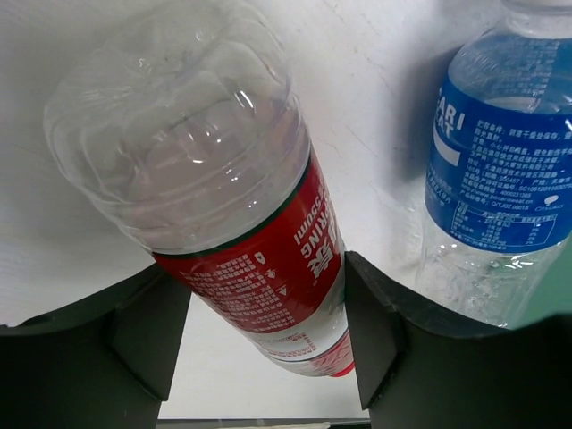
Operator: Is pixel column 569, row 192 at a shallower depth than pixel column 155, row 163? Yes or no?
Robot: No.
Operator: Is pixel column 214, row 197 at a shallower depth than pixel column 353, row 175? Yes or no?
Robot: Yes.
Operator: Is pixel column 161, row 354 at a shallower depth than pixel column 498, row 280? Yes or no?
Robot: Yes.
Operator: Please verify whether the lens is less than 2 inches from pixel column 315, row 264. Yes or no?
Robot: No.
